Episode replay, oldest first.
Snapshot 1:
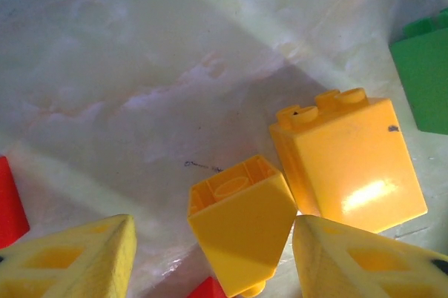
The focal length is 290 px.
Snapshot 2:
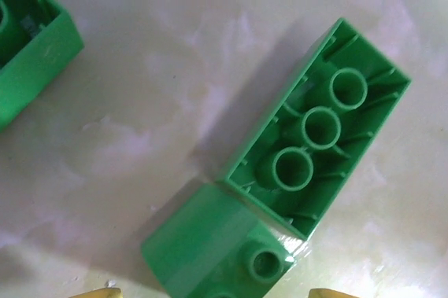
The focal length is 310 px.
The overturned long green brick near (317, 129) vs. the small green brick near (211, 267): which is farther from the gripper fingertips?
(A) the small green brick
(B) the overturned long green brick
B
